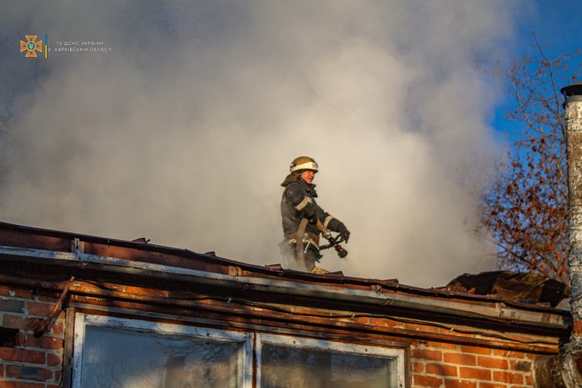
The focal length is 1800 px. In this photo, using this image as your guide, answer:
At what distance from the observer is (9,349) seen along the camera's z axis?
40.7ft

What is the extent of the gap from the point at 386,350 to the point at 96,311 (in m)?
2.98

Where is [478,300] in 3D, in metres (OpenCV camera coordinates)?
(1.60, 0.91, 15.37)

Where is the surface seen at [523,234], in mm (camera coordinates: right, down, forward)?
(5083, 884, 39406)

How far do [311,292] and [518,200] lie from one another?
87.1 ft

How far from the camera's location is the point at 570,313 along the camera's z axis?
15906 millimetres

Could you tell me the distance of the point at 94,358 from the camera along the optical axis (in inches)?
512

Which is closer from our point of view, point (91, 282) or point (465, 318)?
point (91, 282)

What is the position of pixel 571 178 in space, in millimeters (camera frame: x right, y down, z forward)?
(2637, -150, 16922)

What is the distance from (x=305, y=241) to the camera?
889 inches

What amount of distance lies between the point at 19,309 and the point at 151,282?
51.0 inches

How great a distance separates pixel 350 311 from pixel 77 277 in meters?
2.80

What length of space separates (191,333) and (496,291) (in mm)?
3824

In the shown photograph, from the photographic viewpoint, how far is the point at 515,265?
39375 mm

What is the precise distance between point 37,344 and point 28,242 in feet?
2.37

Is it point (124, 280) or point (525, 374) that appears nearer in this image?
point (124, 280)

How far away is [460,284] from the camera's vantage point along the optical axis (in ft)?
55.8

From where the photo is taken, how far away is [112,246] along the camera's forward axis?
13.2m

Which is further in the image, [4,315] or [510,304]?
[510,304]

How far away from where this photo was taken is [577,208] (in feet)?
54.3

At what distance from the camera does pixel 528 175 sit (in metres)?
39.8
